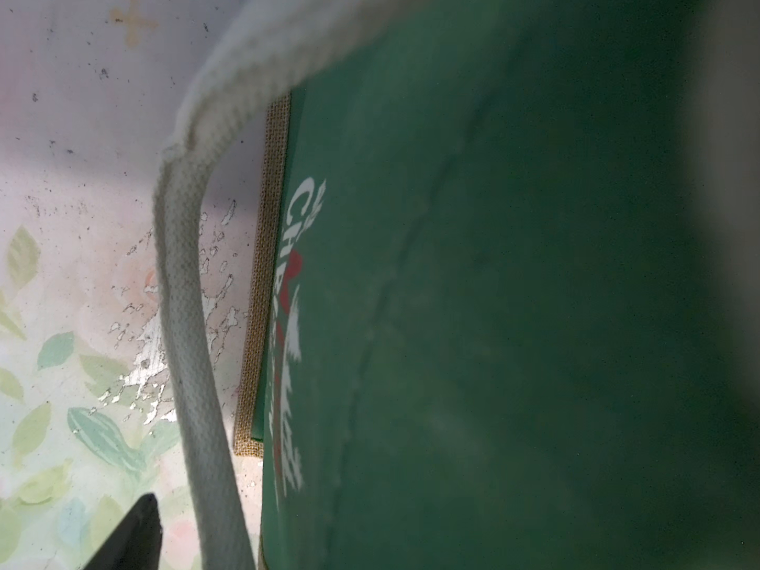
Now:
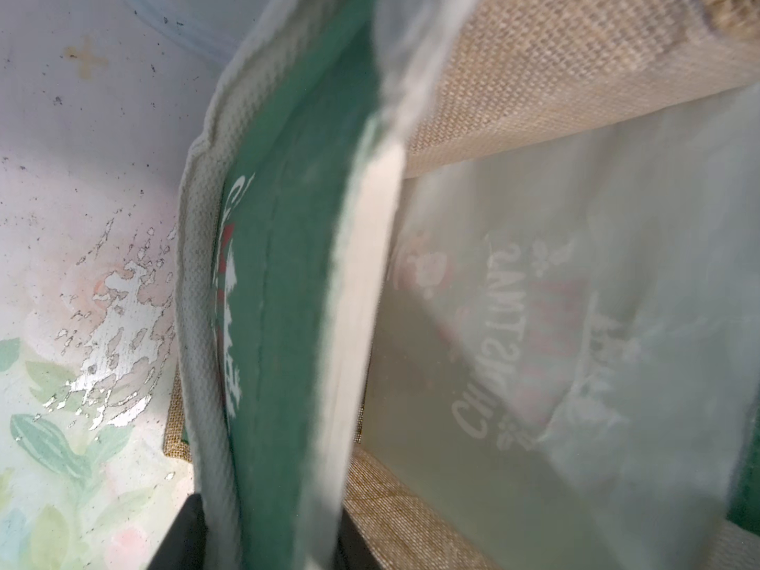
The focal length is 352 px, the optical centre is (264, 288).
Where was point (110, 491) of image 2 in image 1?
[164, 485]
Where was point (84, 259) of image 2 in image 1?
[134, 249]
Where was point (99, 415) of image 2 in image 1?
[153, 410]
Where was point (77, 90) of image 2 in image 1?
[123, 60]
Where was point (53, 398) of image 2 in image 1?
[108, 392]
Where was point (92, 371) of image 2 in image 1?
[145, 366]
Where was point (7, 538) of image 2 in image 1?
[68, 524]
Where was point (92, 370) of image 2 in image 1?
[145, 364]
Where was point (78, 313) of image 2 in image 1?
[130, 306]
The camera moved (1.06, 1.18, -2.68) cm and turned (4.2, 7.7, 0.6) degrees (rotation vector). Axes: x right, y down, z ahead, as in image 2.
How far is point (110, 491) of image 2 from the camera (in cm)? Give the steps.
Match in image 1: (164, 485)
Lens distortion: small, but non-square pixels can throw off triangulation
Estimated depth ≈ 25.5 cm
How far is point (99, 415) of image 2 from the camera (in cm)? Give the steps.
Match in image 1: (153, 410)
Lens distortion: small, but non-square pixels can throw off triangulation
Estimated depth ≈ 24.4 cm
